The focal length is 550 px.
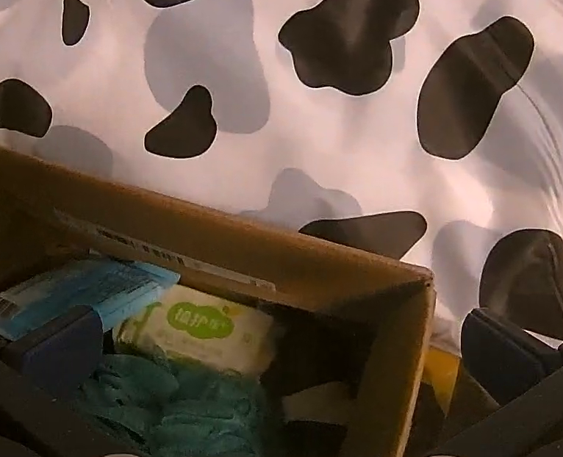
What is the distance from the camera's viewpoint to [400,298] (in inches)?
8.79

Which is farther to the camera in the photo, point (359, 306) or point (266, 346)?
point (266, 346)

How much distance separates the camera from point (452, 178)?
0.813 ft

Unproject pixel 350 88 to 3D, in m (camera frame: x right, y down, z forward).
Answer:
(0.033, -0.066, 0.253)

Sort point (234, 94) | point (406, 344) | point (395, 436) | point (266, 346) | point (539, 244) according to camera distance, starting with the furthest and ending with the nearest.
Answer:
point (266, 346) > point (234, 94) > point (539, 244) > point (406, 344) > point (395, 436)

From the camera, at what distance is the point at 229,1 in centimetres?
27.3

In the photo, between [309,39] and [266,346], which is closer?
[309,39]

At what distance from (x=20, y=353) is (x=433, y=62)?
22.5cm

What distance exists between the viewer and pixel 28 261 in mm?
328

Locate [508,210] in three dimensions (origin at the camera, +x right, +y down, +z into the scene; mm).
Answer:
(106, -7, 243)

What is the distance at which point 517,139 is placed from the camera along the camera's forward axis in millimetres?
240

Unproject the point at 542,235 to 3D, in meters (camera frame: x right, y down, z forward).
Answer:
(0.122, 0.005, 0.238)

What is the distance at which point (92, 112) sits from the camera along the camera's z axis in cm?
27.5

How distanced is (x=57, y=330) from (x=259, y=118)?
0.171 meters

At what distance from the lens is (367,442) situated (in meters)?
0.219

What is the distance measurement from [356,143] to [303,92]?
36 millimetres

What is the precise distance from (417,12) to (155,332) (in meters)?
0.240

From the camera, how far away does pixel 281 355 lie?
324 millimetres

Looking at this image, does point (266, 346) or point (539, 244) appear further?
point (266, 346)

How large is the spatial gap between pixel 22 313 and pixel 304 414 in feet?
0.557

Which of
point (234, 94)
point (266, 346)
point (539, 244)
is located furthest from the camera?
point (266, 346)

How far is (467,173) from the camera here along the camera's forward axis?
24.6 cm

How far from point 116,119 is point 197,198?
61 mm
